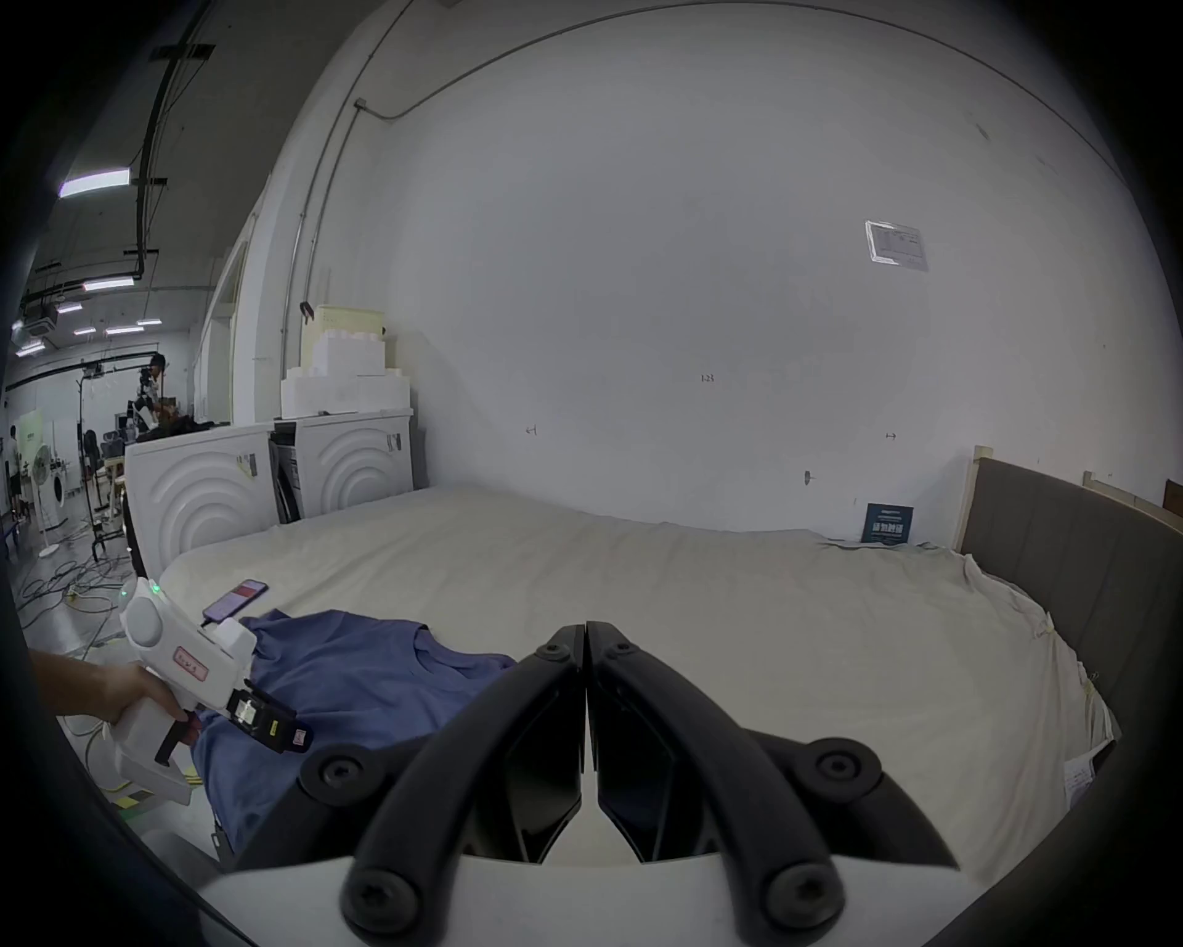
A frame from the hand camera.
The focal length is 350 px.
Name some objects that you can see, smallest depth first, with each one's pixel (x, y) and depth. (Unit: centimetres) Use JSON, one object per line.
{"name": "dark blue card", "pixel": [886, 524], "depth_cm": 85.6}
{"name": "white foam block", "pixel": [301, 396], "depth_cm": 96.9}
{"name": "white washing machine", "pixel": [329, 463], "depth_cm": 107.6}
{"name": "white foam block", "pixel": [336, 352], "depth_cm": 108.7}
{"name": "white foam block", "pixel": [343, 393], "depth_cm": 114.3}
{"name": "white foam block", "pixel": [390, 389], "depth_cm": 136.8}

